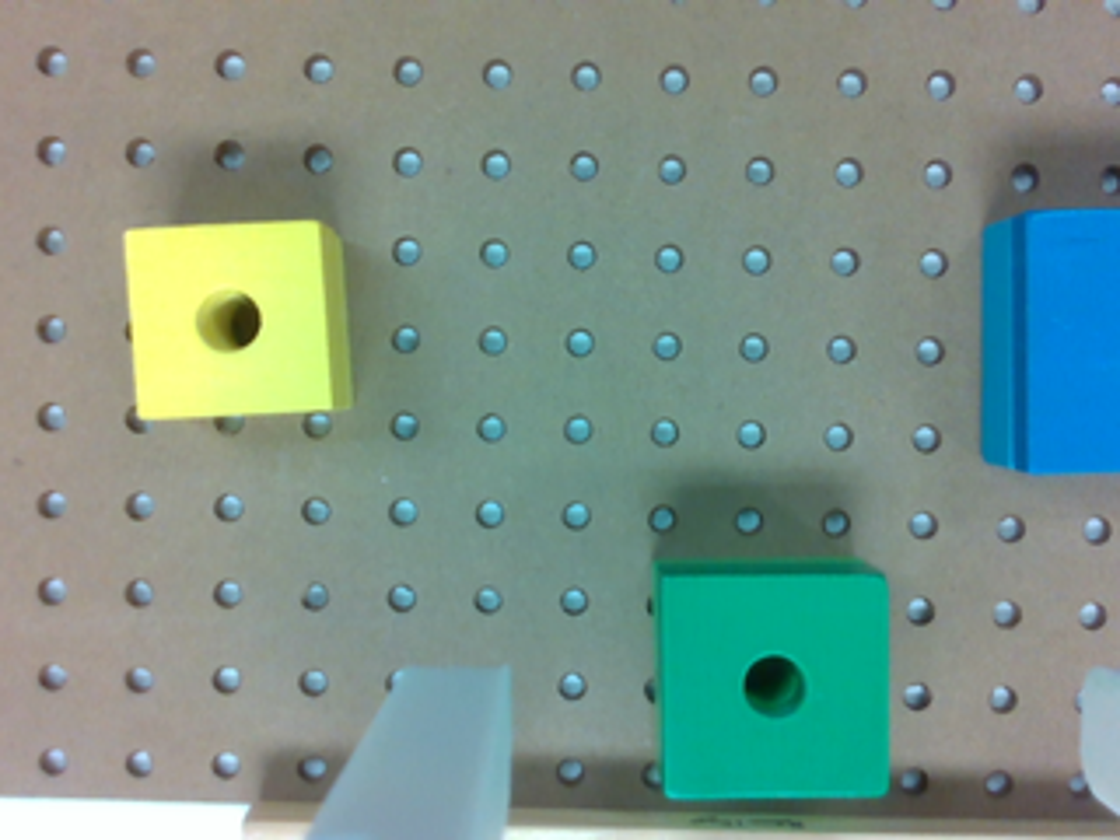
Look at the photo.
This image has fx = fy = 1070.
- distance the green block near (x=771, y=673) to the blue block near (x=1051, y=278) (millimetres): 127
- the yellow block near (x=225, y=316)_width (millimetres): 52
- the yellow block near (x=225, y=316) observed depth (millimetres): 287
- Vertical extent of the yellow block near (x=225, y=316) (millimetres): 30
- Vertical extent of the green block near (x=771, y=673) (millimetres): 31
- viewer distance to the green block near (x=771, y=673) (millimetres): 299
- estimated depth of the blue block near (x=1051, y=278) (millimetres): 274
